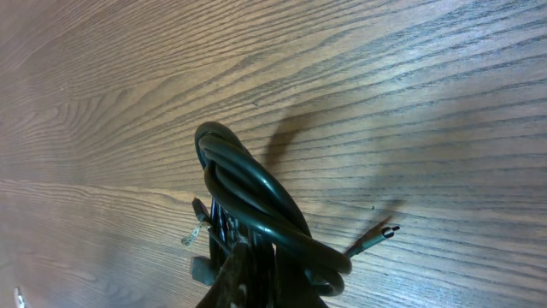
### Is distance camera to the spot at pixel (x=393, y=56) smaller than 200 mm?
yep

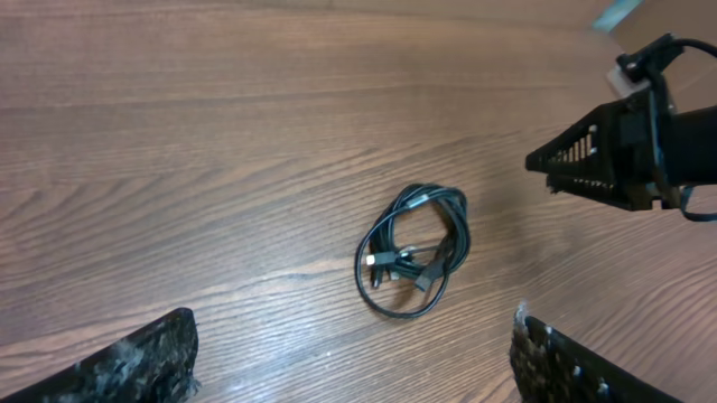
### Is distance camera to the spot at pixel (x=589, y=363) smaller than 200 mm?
yep

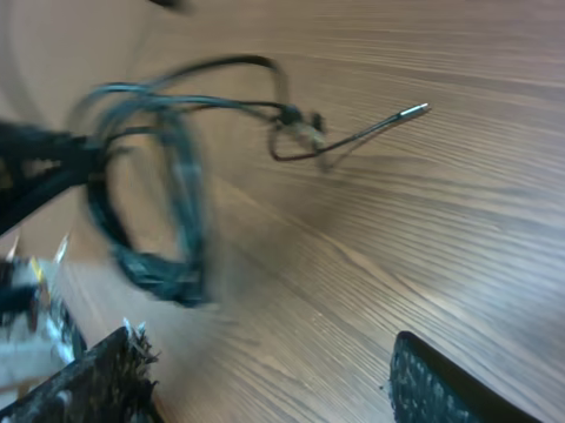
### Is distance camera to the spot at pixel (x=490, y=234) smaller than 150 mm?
nope

